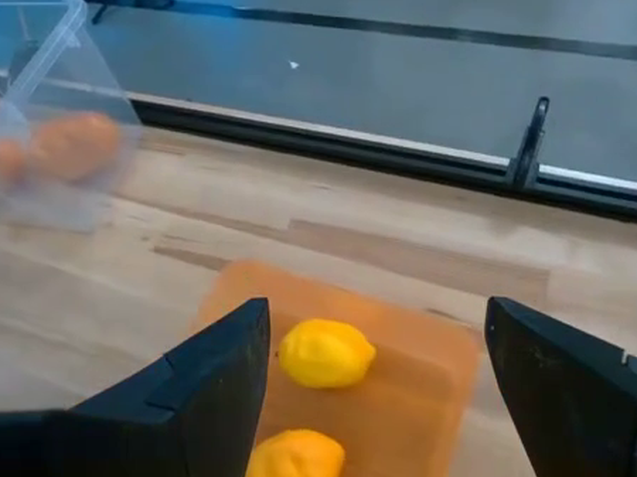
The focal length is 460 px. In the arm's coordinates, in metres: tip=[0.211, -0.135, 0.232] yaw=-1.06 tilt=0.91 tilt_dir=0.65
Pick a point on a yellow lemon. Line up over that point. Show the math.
Yellow lemon: at (327, 353)
Spot straight below the gripper: (422, 446)
Offset right in the image ≈ -0.059 m
Offset up in the image ≈ 0.055 m
Image right, in the arm's axes = (cos(yaw), sin(yaw)) = (cos(-1.06), sin(-1.06)) = (0.489, -0.872)
Image up, in the arm's axes = (-sin(yaw), cos(yaw)) = (0.872, 0.489)
Move = offset right × image right + offset up × image up = -0.059 × (0.489, -0.872) + 0.055 × (0.872, 0.489) = (0.019, 0.078) m
New position = tip + move = (0.211, -0.135) + (0.019, 0.078) = (0.230, -0.057) m
Distance to move = √(0.019² + 0.078²) = 0.080 m
Already lined up (within 0.02 m)? 0.080 ≥ 0.02, so no
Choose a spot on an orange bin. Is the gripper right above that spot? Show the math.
Orange bin: at (389, 416)
Spot straight below the gripper: (422, 446)
Offset right in the image ≈ -0.022 m
Offset up in the image ≈ 0.020 m
Image right, in the arm's axes = (cos(yaw), sin(yaw)) = (cos(-1.06), sin(-1.06)) = (0.489, -0.872)
Image up, in the arm's axes = (-sin(yaw), cos(yaw)) = (0.872, 0.489)
Move = offset right × image right + offset up × image up = -0.022 × (0.489, -0.872) + 0.020 × (0.872, 0.489) = (0.007, 0.029) m
New position = tip + move = (0.211, -0.135) + (0.007, 0.029) = (0.218, -0.106) m
Distance to move = √(0.007² + 0.029²) = 0.030 m
Lined up (within 0.02 m)? 0.030 ≥ 0.02, so no
